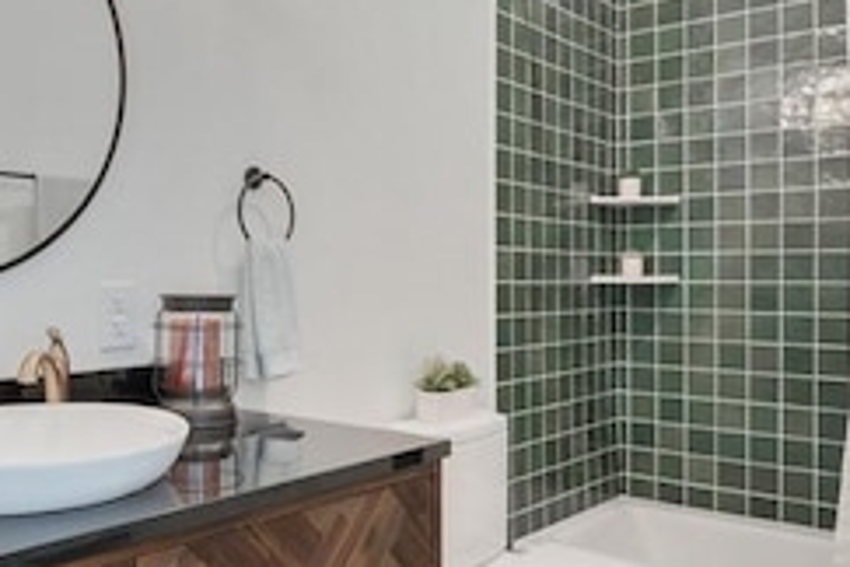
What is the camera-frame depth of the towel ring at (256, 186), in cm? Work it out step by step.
Edge pixels: (249, 165), (249, 238)
Actual size parallel to the image plane ≈ 15.3 cm
Apparent size = 238 - 165 = 73 px
Focal length ≈ 890 px
Depth = focal length * actual size / apparent size = 890 * 15.3 / 73 = 186.5 cm
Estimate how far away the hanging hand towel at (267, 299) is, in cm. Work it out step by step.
Edge pixels: (263, 234), (269, 381)
Actual size parallel to the image plane ≈ 30.0 cm
Apparent size = sqrt((269 - 263)^2 + (381 - 234)^2) = 147 px
Depth = focal length * actual size / apparent size = 890 * 30.0 / 147 = 181.6 cm
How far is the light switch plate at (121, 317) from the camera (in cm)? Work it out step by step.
Edge pixels: (125, 281), (123, 363)
Actual size parallel to the image plane ≈ 15.1 cm
Apparent size = sqrt((125 - 123)^2 + (363 - 281)^2) = 82 px
Depth = focal length * actual size / apparent size = 890 * 15.1 / 82 = 163.9 cm
